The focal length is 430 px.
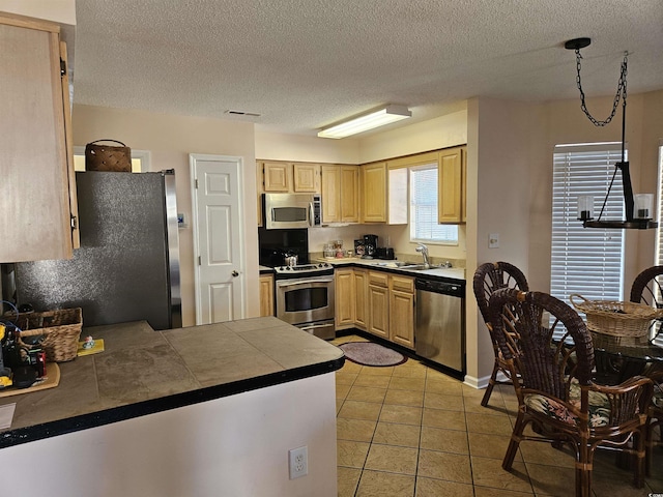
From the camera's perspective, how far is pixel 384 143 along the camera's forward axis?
4.99 m

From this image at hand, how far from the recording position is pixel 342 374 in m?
3.94

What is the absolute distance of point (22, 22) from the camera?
1.34 m

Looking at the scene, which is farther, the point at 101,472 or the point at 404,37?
the point at 404,37

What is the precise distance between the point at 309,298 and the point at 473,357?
6.33 feet

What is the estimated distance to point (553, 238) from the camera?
382 centimetres

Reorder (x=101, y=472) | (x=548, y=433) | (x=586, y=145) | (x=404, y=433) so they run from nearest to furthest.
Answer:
(x=101, y=472) → (x=548, y=433) → (x=404, y=433) → (x=586, y=145)

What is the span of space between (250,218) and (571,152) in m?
3.01

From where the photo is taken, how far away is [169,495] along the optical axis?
1.46 m

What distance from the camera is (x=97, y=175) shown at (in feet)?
7.35

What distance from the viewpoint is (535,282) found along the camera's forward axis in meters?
3.87

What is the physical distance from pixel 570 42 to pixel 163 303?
272 cm

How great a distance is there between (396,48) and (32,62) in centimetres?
176

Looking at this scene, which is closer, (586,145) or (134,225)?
(134,225)

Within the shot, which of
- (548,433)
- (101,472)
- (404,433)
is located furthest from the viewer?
(404,433)

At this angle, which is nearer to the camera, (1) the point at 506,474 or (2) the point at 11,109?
(2) the point at 11,109

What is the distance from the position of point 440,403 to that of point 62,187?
2.94 m

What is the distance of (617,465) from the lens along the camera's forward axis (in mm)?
2459

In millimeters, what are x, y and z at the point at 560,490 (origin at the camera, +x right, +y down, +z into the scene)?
(1211, 1276, 2260)

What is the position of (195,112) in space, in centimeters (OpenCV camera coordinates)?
(-121, -121, 379)

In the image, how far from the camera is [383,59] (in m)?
2.57

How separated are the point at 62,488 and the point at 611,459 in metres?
2.82

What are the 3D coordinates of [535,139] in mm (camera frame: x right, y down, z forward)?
(1787, -959, 3760)
